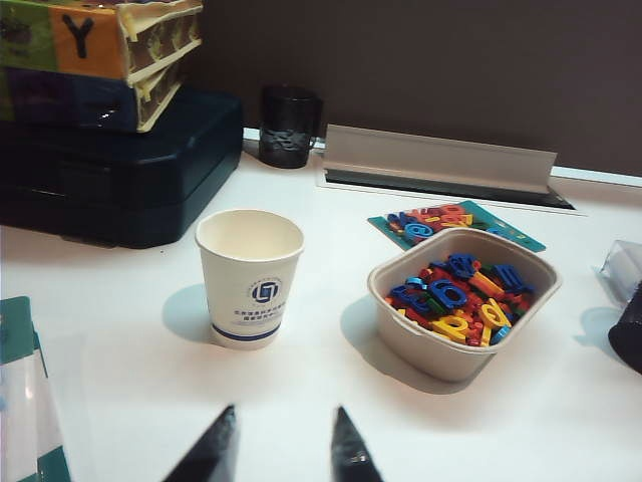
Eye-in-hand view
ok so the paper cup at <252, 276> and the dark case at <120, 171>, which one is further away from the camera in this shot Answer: dark case
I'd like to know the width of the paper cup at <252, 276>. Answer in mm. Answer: 62
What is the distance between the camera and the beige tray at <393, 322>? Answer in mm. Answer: 330
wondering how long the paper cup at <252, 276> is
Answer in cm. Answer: 10.1
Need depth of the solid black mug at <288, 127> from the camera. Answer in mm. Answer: 628
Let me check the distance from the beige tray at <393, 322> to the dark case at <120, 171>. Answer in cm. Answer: 25.9
